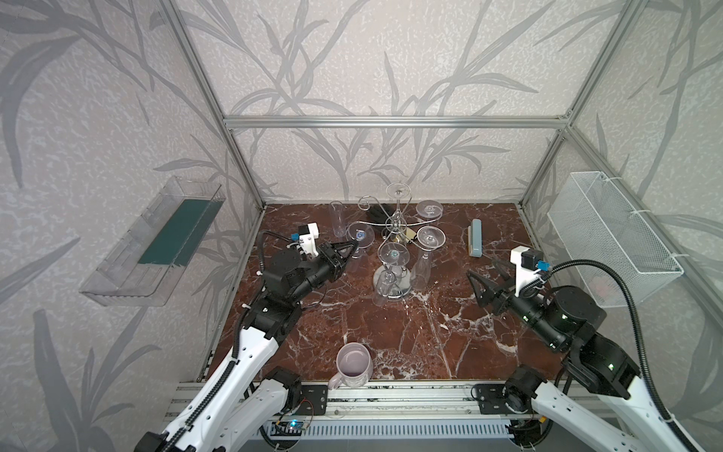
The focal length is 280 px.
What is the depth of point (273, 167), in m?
1.132
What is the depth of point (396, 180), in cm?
119.8
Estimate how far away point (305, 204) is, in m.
1.245
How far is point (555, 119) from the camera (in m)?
0.968
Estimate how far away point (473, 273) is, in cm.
58.8
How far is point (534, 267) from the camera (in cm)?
49.9
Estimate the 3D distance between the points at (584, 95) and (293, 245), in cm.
99.8
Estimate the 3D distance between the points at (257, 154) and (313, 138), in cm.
24.1
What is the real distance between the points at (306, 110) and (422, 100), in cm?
39.7
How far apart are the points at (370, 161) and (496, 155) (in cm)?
50.4
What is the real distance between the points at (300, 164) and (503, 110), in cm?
78.8
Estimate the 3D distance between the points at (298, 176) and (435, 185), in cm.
59.0
